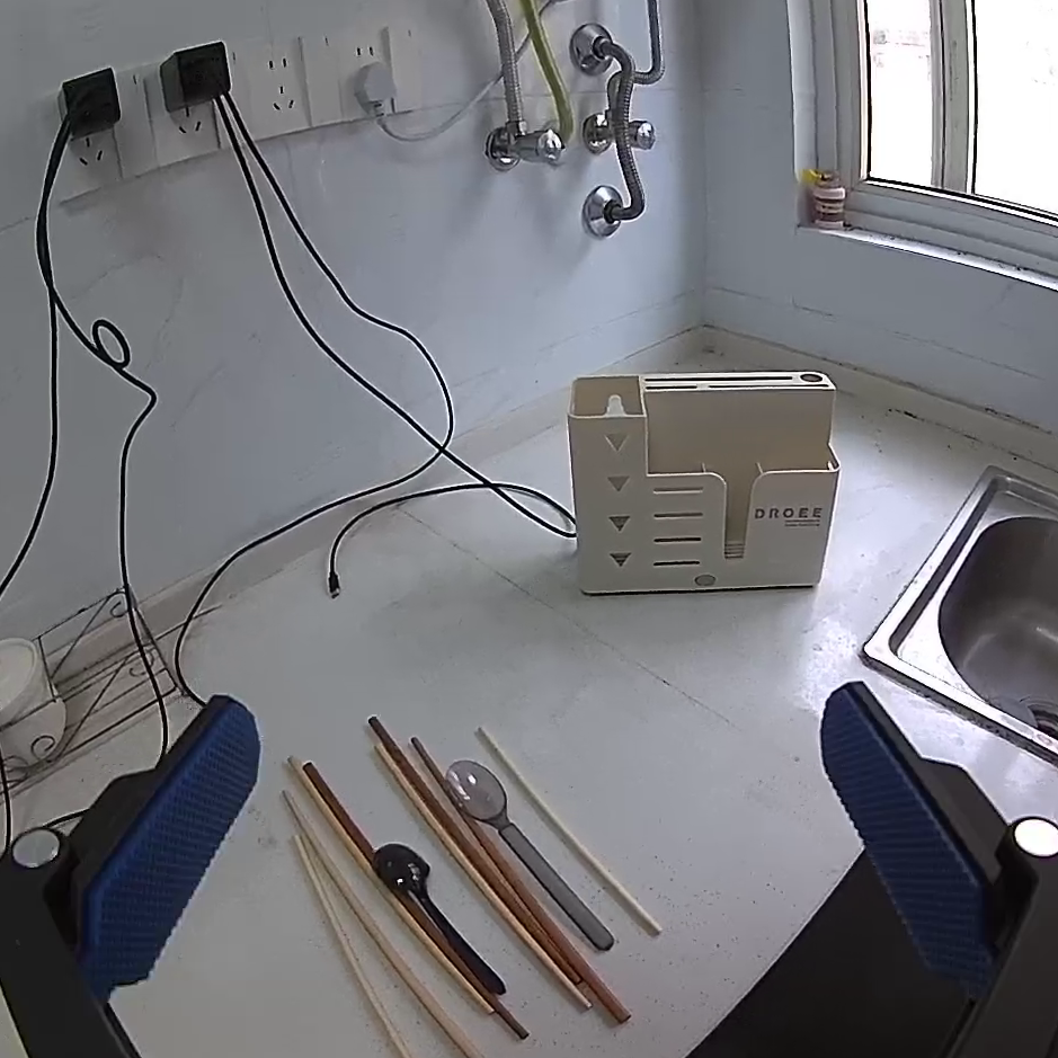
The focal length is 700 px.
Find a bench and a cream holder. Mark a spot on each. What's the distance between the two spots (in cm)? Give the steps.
Bench: pixel (722, 657), depth: about 51.9 cm
Cream holder: pixel (705, 488), depth: about 52.1 cm
Gap in the image plane: about 13.2 cm
Depth gap = 52.1 - 51.9 = 0.2 cm
Total distance = sqrt(gap in the image plane^2 + depth gap^2) = sqrt(13.2^2 + 0.2^2) = 13.2 cm
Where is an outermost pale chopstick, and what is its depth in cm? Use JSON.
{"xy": [567, 834], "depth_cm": 40.3}
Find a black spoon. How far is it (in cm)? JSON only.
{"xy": [411, 882], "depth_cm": 37.5}
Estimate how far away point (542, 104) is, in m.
0.666
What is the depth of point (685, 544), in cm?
55.1
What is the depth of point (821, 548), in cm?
54.2
